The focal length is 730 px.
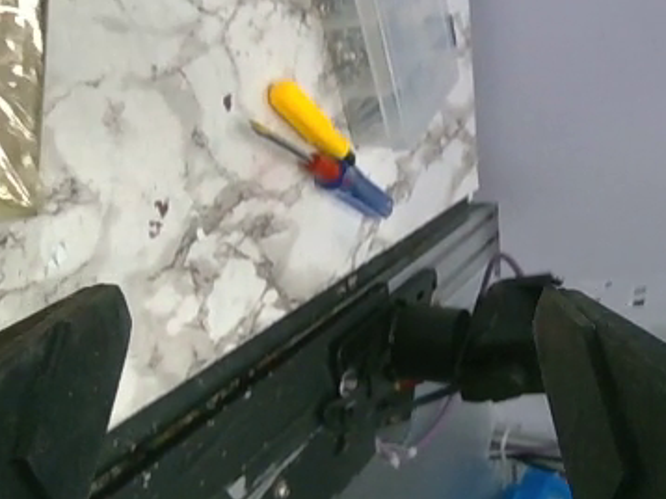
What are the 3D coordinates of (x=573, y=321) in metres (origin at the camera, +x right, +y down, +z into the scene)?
(0.041, 0.012, 0.123)

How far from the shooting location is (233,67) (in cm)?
41.3

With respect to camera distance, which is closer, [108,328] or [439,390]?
[108,328]

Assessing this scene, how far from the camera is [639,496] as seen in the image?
96mm

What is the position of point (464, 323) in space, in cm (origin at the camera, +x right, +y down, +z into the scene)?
(10.4, 5.8, 57.7)

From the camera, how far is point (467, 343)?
564 mm

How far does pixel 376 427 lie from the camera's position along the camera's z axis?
1.963ft

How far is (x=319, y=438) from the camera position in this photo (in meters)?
0.518

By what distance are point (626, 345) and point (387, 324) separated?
491 mm

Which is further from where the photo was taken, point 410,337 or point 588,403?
point 410,337

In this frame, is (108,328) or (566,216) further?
(566,216)

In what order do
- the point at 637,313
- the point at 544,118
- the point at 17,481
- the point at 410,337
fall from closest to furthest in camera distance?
the point at 17,481
the point at 637,313
the point at 410,337
the point at 544,118

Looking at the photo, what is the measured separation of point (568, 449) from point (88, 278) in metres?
0.253

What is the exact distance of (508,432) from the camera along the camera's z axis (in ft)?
2.980

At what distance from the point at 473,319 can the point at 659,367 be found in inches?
19.05

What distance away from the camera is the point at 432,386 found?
64.9 cm

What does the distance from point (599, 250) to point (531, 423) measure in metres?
0.234

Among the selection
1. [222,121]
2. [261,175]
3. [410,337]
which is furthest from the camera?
[410,337]

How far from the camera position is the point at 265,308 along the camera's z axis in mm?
455

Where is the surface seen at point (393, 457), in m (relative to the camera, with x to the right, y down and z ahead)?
(0.051, 0.174, 0.621)

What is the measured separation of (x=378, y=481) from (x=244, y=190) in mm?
305

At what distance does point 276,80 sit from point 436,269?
12.40 inches

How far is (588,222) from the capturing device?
2.664ft
